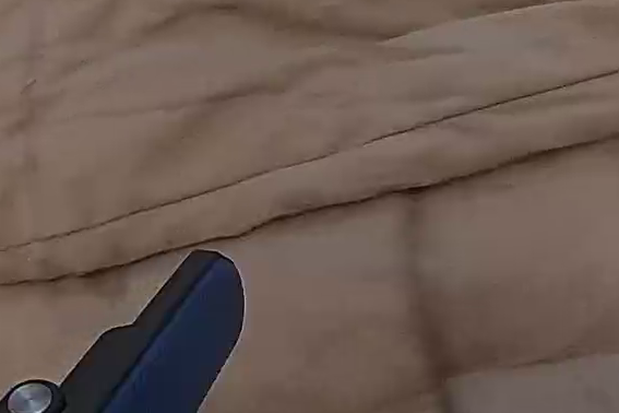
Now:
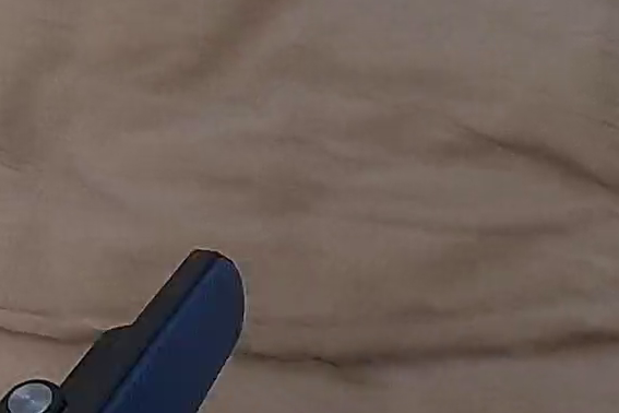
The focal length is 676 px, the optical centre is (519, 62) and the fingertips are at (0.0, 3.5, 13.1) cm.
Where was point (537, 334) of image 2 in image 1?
[251, 211]
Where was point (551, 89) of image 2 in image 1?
out of view
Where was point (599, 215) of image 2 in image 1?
[316, 65]
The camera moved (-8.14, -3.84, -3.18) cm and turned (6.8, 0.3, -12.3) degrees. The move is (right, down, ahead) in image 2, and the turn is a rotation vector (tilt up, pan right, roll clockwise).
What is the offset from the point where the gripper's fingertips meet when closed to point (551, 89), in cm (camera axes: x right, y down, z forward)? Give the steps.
Same point in image 1: out of view, so can't triangulate
Depth by eye ≈ 21.2 cm
Right of the camera = (x − centre x) × depth ÷ focal length = (551 − 519) × 21.2 ÷ 676 = 1.0 cm
Down from the camera = (y − centre y) × depth ÷ focal length = (89 − 62) × 21.2 ÷ 676 = 0.8 cm
Offset = (right, down, depth) − fingertips = (1.0, 0.8, 21.2) − (0.0, 3.5, 13.1) = (1.0, -2.7, 8.1) cm
Between the fingers? no
